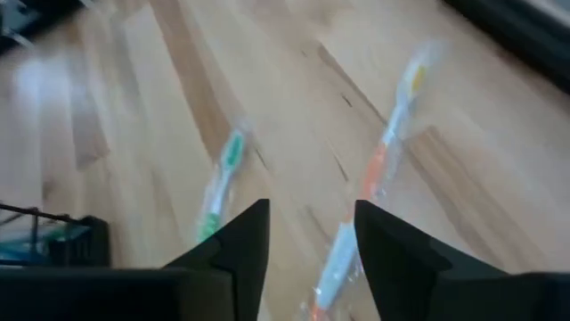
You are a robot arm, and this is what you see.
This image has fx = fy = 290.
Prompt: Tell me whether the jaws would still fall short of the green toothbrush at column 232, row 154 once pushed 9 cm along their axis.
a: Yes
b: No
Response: a

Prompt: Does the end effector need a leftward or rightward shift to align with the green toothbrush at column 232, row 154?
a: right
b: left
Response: b

